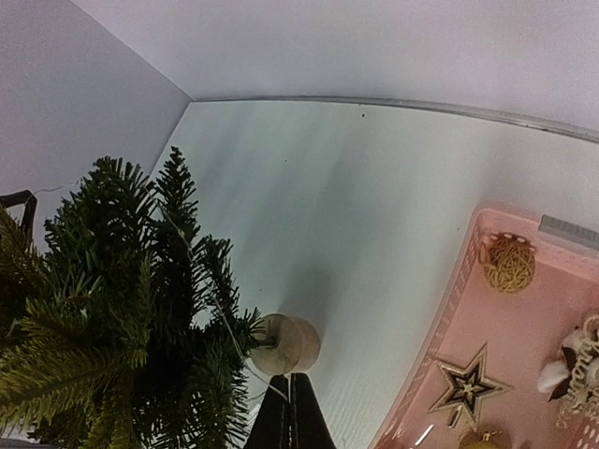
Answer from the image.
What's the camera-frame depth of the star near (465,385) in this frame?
0.272m
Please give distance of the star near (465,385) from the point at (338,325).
0.167m
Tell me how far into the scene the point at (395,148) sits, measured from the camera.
0.416m
